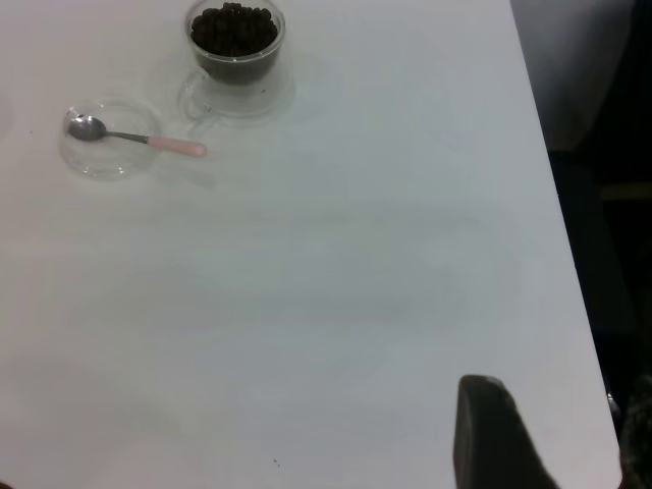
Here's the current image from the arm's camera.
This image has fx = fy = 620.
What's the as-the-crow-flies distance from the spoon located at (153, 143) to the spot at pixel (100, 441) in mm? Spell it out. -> Two hundred fifty-four millimetres.
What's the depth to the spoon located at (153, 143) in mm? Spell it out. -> Five hundred forty-nine millimetres.
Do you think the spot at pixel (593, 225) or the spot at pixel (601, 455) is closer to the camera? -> The spot at pixel (601, 455).
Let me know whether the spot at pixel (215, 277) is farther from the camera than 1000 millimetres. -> No.
